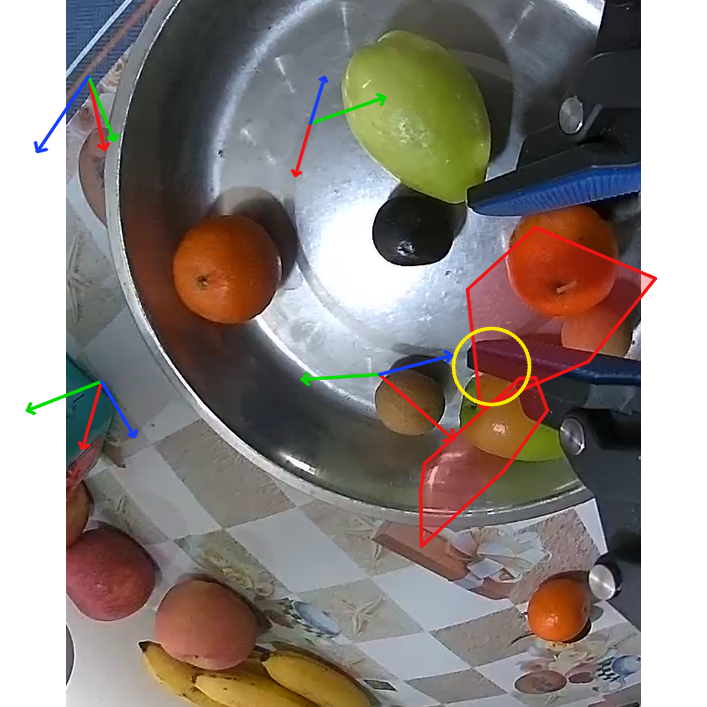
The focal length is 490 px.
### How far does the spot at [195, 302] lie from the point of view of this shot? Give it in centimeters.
16.7

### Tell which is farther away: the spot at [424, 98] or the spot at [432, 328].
spot at [432, 328]

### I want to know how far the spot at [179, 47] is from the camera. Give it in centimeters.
13.1

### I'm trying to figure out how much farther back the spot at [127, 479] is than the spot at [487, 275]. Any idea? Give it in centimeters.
11.6

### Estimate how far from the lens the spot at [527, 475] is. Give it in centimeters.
18.0

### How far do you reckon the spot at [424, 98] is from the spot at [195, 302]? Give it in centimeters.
10.5

